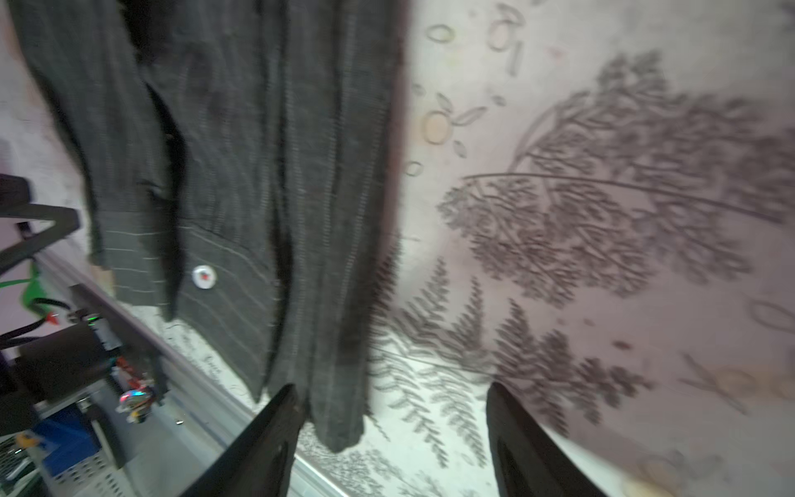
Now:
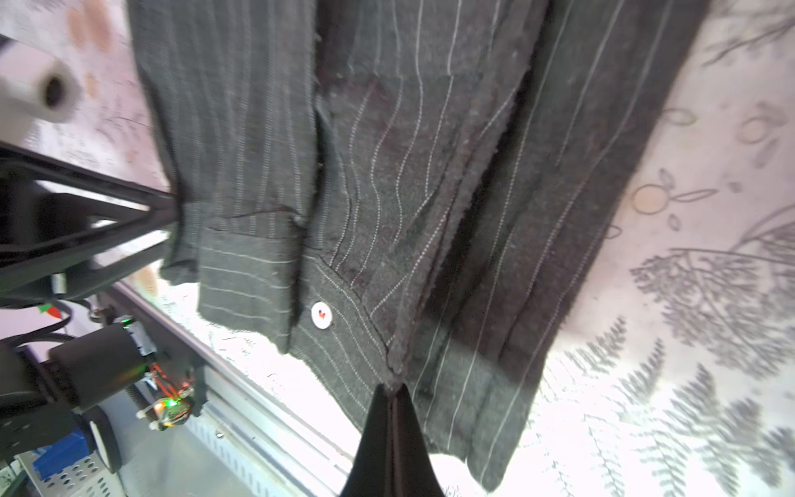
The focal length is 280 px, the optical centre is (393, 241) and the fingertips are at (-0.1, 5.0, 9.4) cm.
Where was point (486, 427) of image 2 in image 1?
[319, 389]
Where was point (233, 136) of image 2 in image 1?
[94, 117]
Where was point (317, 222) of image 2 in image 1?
[185, 193]
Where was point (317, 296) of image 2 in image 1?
[199, 260]
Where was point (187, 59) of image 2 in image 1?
[67, 50]
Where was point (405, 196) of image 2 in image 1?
[239, 156]
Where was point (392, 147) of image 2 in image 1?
[215, 111]
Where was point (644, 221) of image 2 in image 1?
[436, 152]
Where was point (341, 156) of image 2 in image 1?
[181, 126]
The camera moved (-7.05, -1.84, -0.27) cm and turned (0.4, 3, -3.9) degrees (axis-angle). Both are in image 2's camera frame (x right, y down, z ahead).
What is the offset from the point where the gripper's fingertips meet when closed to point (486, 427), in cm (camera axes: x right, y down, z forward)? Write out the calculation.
Same point in image 1: (319, 389)
Lens distortion: small
Without the rotation = (319, 389) rotated by (-0.4, -3, 3.9) degrees = (293, 388)
Shift in x = 293 − 486 = -193 px
Pixels from centre = 293 − 393 = -100 px
Depth = (focal length × move right − pixels from centre × move ahead) ÷ shift = (280 × (-7.05) − (-100) × (-0.27)) ÷ (-193) = (-1974 − 27) ÷ (-193) = -2001 ÷ (-193) = 10.4 cm
Right of the camera ≈ 3.5 cm
Down from the camera ≈ 6.5 cm
From the fingertips = (right, down, depth) − fingertips = (3.5, 6.5, 10.4) − (-0.1, 5.0, 9.4) = (3.6, 1.5, 1.0) cm
Is that point where the fingertips would close? maybe
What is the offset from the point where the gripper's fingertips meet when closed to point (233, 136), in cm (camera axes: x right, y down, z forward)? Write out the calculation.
Same point in image 1: (94, 117)
Lens distortion: small
Without the rotation = (94, 117) rotated by (-0.4, -3, 3.9) degrees = (72, 90)
Shift in x = 72 − 233 = -161 px
Pixels from centre = 72 − 393 = -321 px
Depth = (focal length × move right − pixels from centre × move ahead) ÷ shift = (280 × (-7.05) − (-321) × (-0.27)) ÷ (-161) = (-1974 − 86.67) ÷ (-161) = -2060.67 ÷ (-161) = 12.8 cm
Right of the camera ≈ -7.3 cm
Down from the camera ≈ -4.5 cm
From the fingertips = (right, down, depth) − fingertips = (-7.3, -4.5, 12.8) − (-0.1, 5.0, 9.4) = (-7.2, -9.5, 3.4) cm
Is that point where the fingertips would close? no
